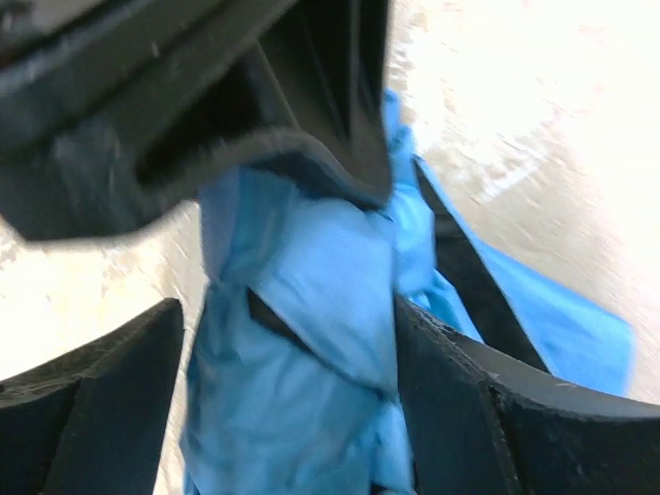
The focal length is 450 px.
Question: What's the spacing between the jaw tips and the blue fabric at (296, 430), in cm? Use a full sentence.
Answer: Right now, the blue fabric at (296, 430) is 3.8 cm from the gripper tips.

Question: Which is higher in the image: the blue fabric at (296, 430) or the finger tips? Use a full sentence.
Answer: In the image, the finger tips appear higher than the blue fabric at (296, 430).

